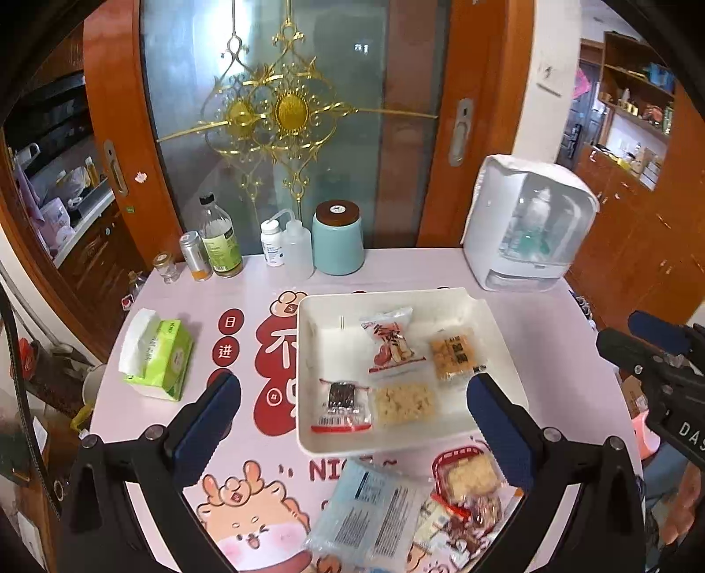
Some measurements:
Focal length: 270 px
Depth-wise, which is further back, the dark packet at pixel (342, 403) or the pale blue packet at pixel (370, 516)? -> the dark packet
Determine the physical width of the teal jar. -> 4.0 inches
Looking at this photo, what's the depth of the white tray? -> 16.5 inches
Where along the depth axis is the teal jar, counting from the camera? -> 20.3 inches
